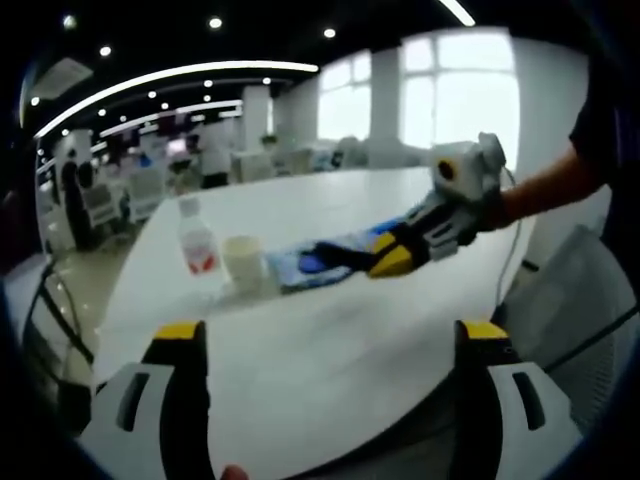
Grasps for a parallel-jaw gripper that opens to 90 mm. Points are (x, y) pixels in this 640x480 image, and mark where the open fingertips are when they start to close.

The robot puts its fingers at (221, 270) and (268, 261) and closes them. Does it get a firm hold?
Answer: Yes

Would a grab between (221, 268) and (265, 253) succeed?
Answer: Yes

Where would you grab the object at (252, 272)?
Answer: [[219, 265], [267, 255]]

